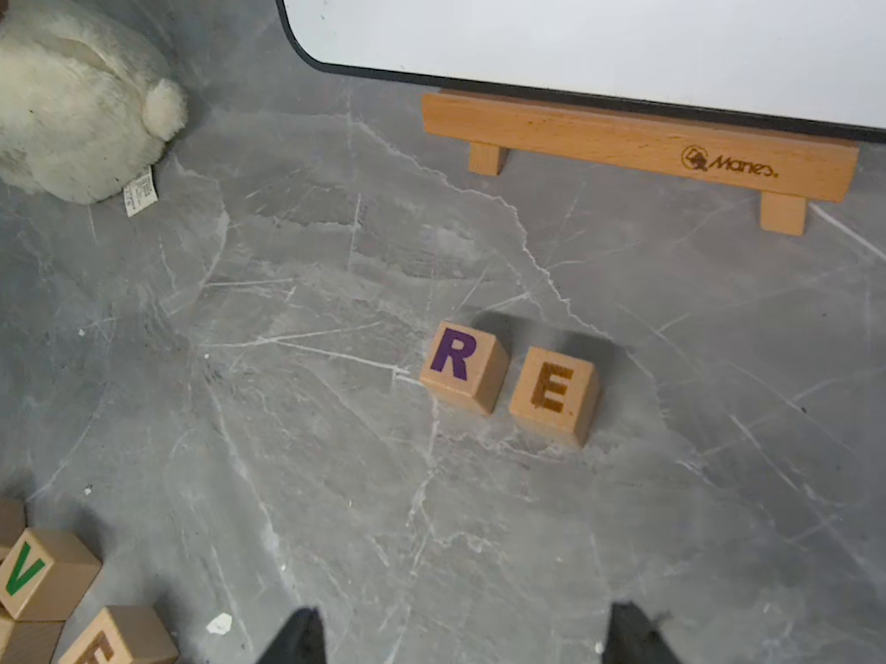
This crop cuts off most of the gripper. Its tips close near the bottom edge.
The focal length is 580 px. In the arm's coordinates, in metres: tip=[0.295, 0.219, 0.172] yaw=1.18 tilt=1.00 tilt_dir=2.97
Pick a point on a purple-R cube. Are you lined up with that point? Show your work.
Purple-R cube: at (460, 365)
Where the gripper would land if lowered vertically: (578, 647)
Gap right in the picture ~ -0.036 m
Gap up in the picture ~ 0.104 m
Picture right, in the arm's axes = (cos(yaw), sin(yaw)) = (cos(1.18), sin(1.18)) = (0.381, 0.925)
Picture up, in the arm's axes = (-sin(yaw), cos(yaw)) = (-0.925, 0.381)
Move = gap right * picture right + gap up * picture up = -0.036 * (0.381, 0.925) + 0.104 * (-0.925, 0.381) = (-0.110, 0.006) m
New position = tip + move = (0.295, 0.219) + (-0.110, 0.006) = (0.185, 0.225) m
Distance to move = sqrt((-0.110)**2 + 0.006**2) = 0.110 m
Lined up (within 0.02 m)? 0.110 >= 0.02, so no
